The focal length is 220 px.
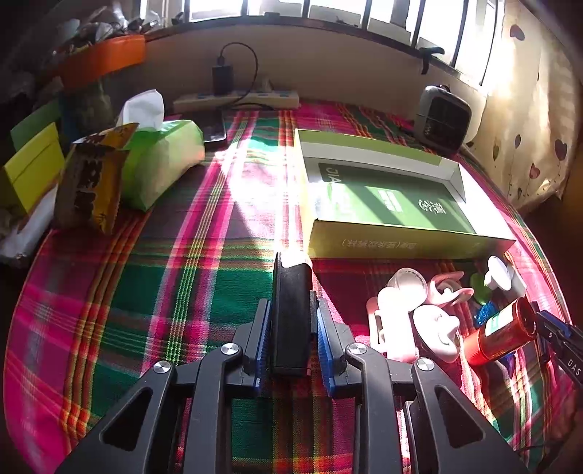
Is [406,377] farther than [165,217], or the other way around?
[165,217]

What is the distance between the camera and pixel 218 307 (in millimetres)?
126

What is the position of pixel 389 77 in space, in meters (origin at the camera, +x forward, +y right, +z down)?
(0.400, 0.247, -0.427)

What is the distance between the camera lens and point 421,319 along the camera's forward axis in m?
0.11

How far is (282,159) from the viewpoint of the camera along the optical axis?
236 mm

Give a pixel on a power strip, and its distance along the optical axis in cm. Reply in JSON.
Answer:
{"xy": [237, 98], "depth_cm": 35.3}

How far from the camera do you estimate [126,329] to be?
10.6 centimetres

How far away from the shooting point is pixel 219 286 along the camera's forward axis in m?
0.14

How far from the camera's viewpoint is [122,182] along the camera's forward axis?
0.513 ft

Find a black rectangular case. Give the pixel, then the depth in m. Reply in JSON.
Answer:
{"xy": [292, 310], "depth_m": 0.103}

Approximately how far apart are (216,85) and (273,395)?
0.49m

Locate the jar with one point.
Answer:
[503,332]

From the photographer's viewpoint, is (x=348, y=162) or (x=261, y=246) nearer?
(x=261, y=246)

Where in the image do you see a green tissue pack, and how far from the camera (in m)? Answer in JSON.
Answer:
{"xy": [160, 160], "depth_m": 0.164}

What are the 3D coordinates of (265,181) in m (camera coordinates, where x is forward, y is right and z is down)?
(0.208, -0.024, -0.064)

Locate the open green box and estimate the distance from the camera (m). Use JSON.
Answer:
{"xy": [383, 193], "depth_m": 0.214}

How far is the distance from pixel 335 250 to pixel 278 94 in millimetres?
388

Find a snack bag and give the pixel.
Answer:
[91, 186]

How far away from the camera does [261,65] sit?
15.11 inches

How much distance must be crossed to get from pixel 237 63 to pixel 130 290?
51.0cm

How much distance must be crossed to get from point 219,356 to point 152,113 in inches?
7.79

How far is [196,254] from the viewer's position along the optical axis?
0.485 ft

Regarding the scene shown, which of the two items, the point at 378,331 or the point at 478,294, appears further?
the point at 478,294
